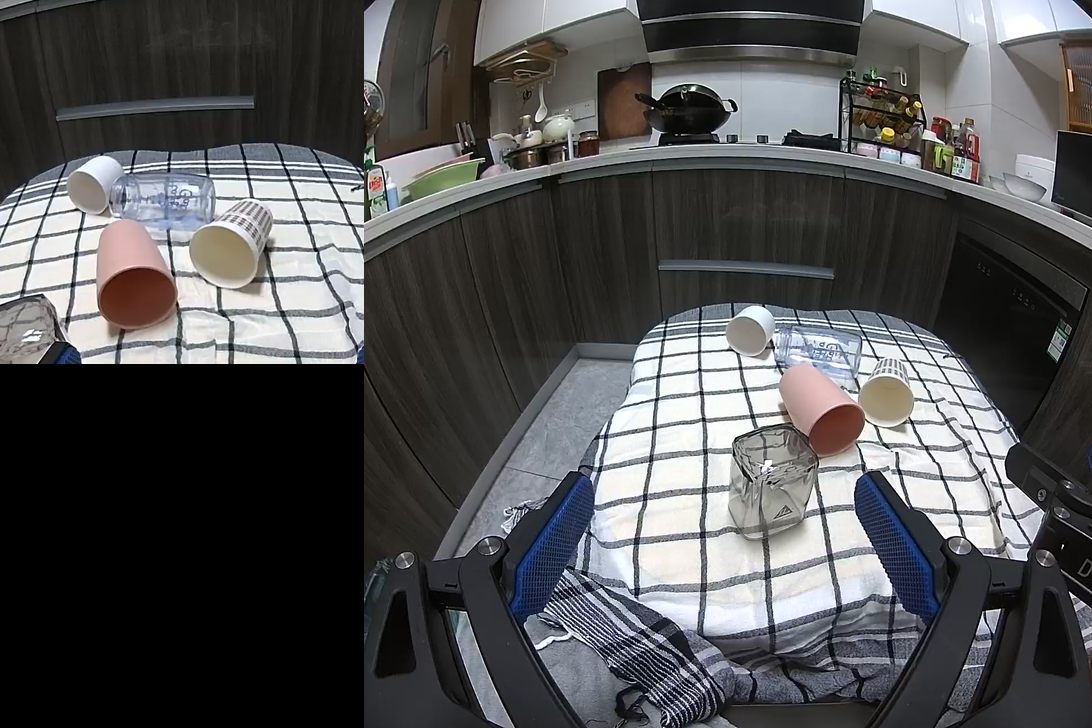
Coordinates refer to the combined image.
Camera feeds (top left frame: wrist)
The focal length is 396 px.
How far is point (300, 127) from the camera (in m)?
1.10
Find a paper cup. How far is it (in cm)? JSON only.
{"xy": [231, 243], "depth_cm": 38.4}
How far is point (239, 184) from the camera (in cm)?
57.5
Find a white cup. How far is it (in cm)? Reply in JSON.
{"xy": [95, 182], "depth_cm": 49.8}
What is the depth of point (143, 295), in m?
0.38
